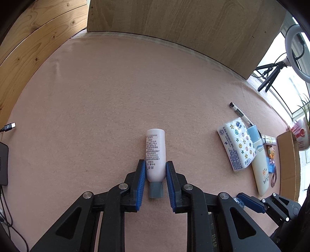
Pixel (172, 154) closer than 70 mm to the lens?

no

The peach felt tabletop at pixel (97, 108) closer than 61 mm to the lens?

no

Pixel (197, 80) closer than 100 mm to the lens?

no

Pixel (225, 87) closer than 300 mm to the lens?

yes

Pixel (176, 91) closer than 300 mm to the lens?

yes

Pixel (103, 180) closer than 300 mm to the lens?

yes

